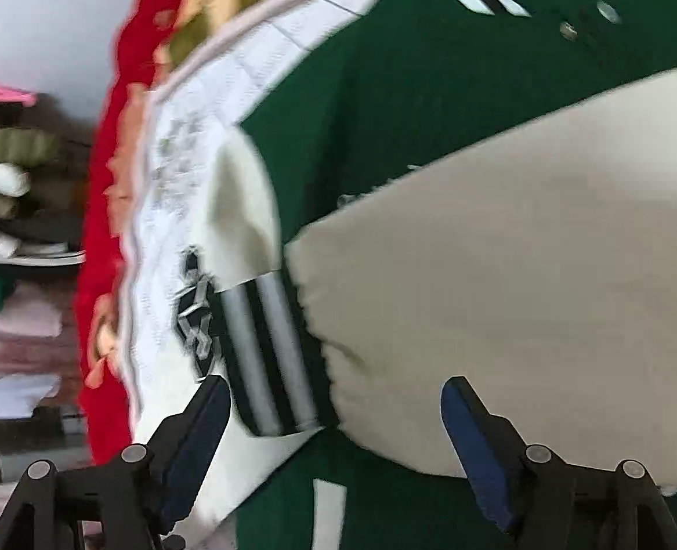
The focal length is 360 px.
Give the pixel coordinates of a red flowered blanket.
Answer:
(117, 219)

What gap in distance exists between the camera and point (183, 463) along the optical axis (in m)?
0.07

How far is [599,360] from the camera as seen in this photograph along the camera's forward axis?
0.339 feet

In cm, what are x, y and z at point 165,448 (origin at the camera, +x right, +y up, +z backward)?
(-4.2, -4.1, -7.0)

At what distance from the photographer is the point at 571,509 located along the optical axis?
0.148 ft

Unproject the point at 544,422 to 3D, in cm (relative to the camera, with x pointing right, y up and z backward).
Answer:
(8.0, -5.7, -11.2)

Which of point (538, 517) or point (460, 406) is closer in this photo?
point (538, 517)

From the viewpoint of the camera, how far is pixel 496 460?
0.217 feet

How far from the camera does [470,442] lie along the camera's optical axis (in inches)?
3.24

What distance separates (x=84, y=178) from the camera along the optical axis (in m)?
1.49

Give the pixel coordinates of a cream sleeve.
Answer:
(540, 300)

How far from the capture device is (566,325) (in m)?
0.11

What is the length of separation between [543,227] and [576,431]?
0.08 metres

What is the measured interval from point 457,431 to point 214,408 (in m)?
0.07

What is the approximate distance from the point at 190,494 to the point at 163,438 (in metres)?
0.02

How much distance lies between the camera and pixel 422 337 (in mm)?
148

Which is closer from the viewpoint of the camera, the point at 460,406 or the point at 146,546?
the point at 146,546

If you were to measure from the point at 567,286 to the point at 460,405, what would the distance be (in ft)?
0.21

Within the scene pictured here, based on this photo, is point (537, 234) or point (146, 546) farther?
point (537, 234)
